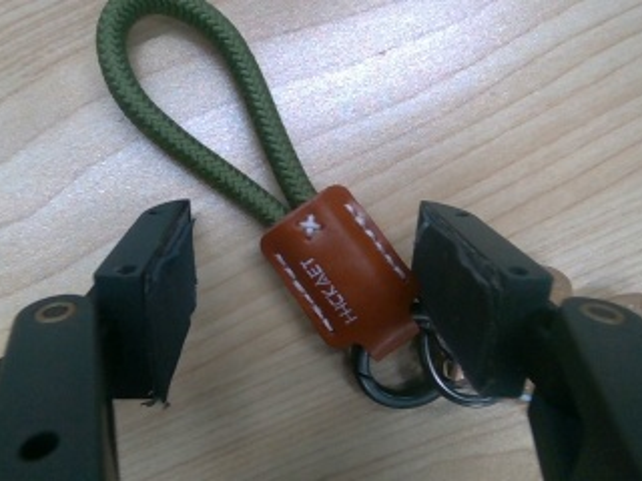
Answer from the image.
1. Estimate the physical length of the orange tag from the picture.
~39 mm
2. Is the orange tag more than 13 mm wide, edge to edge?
Yes
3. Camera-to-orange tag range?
~100 mm
